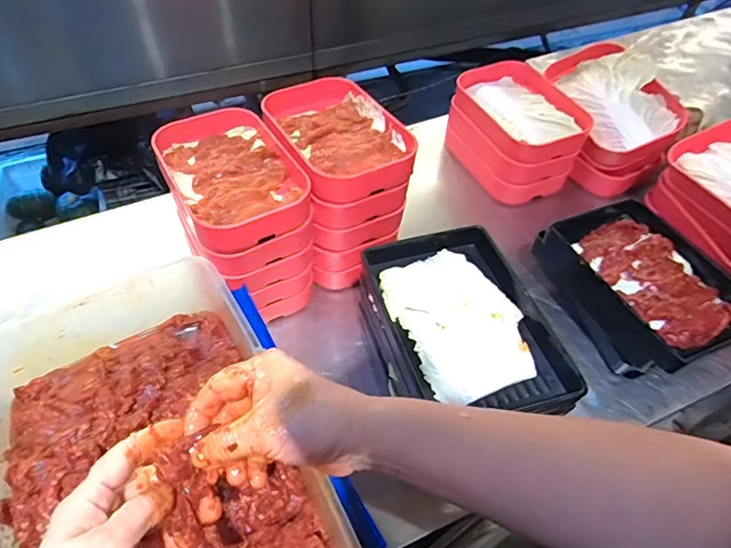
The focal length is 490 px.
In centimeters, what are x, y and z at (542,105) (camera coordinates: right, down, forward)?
(23.9, -23.1, 69.8)

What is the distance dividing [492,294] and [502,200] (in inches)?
11.51

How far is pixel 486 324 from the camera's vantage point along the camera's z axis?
43.8cm

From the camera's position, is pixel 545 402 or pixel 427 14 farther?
pixel 427 14

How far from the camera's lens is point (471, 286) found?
0.458m

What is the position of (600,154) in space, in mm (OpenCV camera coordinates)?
(305, -157, 677)

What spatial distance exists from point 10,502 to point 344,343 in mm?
351

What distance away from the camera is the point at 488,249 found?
491 millimetres

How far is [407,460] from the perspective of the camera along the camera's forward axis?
29.3 centimetres

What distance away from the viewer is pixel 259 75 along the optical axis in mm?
1264

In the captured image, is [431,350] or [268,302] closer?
[431,350]

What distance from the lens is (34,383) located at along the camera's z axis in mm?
469

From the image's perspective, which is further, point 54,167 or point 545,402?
point 54,167

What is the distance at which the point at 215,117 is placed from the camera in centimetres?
54.7

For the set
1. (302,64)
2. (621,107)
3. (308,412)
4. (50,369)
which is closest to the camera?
(308,412)

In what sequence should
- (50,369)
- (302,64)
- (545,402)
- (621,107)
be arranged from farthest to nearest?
(302,64), (621,107), (50,369), (545,402)

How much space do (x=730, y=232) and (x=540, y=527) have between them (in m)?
0.439

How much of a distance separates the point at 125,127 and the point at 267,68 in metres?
0.476

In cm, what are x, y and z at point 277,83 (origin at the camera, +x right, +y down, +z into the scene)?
(-24.0, -51.3, 129.9)

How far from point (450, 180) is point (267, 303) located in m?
0.336

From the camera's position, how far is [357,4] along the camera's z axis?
1.684 meters

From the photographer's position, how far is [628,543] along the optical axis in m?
0.273

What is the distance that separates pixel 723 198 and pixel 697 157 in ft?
0.209
